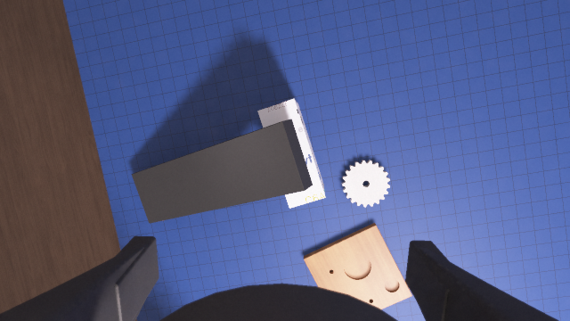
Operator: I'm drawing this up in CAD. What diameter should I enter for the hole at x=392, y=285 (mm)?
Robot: 15 millimeters
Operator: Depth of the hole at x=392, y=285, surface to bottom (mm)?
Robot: 3 millimeters
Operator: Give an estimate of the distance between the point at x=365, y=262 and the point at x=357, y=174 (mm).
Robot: 94 millimeters
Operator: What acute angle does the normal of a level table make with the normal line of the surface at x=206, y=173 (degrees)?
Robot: 25 deg
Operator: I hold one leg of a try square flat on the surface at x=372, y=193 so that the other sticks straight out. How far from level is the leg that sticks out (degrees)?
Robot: 90 deg
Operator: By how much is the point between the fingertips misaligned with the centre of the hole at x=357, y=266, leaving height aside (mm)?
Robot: 110 millimeters
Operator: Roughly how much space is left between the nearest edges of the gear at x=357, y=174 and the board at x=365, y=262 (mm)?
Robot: 20 millimeters
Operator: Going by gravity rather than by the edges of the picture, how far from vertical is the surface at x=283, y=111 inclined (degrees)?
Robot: 90 deg
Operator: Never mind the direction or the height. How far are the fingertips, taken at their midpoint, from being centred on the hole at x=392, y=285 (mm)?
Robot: 146 millimeters
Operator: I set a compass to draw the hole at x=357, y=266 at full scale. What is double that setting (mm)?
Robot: 28 millimeters
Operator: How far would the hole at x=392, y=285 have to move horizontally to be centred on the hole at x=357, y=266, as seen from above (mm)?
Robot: 41 millimeters
